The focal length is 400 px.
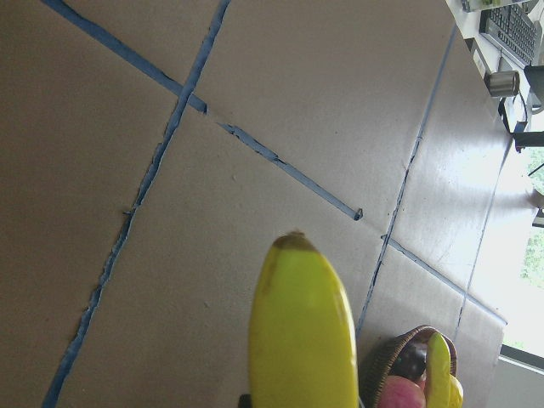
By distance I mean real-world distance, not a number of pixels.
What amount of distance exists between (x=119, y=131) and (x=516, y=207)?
39.53 inches

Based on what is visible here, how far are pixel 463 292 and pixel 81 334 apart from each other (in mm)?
748

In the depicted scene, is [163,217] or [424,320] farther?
[424,320]

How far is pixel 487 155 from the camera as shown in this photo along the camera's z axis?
81.6cm

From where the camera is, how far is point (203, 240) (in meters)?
0.363

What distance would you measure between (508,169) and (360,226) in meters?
0.589

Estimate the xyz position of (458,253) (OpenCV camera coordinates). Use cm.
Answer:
(36.2, 9.2, 76.8)

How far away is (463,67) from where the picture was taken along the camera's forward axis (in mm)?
691

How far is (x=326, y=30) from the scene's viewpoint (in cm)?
44.1

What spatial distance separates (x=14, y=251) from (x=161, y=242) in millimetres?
107

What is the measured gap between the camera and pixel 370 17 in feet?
1.618

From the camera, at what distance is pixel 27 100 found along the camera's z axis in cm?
25.7

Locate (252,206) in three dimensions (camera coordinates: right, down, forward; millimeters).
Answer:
(-21, 1, 398)

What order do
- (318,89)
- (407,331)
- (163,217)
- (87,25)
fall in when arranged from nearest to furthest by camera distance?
(87,25) < (163,217) < (318,89) < (407,331)

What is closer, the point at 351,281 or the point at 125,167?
the point at 125,167

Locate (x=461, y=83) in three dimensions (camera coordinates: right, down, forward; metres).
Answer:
(0.330, -0.214, 0.691)

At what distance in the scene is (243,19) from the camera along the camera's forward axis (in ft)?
1.195

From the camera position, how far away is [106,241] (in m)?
0.302

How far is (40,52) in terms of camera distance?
0.258 m

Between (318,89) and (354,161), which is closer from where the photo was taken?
(318,89)

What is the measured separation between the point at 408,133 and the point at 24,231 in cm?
50.6

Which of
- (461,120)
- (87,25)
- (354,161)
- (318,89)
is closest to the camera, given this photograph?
(87,25)

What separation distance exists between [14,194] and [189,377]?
8.75 inches
